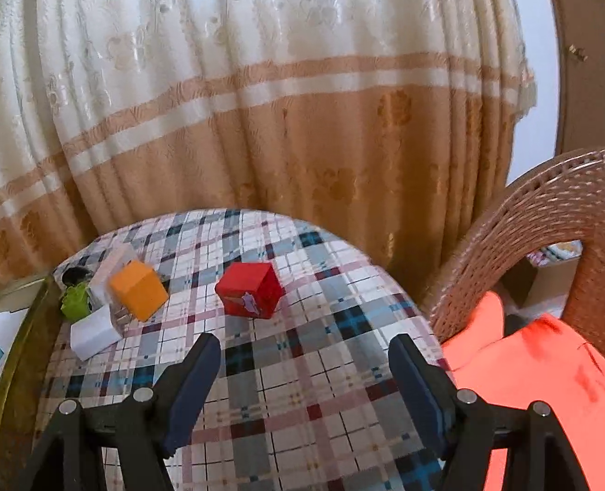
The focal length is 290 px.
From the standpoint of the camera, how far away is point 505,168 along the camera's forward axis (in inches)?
19.72

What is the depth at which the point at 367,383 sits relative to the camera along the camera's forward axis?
0.483ft

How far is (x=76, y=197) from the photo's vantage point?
15.88 inches

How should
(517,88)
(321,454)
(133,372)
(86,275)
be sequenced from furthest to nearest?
(517,88) → (86,275) → (133,372) → (321,454)

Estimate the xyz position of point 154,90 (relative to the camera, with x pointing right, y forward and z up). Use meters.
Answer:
(-0.221, 0.339, 0.237)

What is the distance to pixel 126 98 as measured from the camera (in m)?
0.328

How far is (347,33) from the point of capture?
0.382 metres

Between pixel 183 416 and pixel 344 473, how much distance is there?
91 mm

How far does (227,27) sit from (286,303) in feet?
1.328

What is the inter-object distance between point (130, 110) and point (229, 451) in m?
0.447

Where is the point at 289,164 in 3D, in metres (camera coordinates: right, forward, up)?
(-0.023, 0.467, 0.137)

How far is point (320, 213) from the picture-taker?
0.593 meters

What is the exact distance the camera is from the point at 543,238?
25.0cm

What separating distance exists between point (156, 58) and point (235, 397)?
43.6 centimetres

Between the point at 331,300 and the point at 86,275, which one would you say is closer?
the point at 331,300

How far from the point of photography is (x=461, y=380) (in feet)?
0.812

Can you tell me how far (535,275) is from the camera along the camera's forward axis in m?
0.511

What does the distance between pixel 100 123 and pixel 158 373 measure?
0.392 m

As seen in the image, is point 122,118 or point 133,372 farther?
point 122,118

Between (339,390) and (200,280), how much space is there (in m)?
0.178

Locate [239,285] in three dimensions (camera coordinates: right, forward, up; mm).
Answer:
(-46, 204, -29)

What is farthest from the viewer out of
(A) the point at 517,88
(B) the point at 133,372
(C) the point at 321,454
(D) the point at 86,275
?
(A) the point at 517,88

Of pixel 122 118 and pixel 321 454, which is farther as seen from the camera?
pixel 122 118
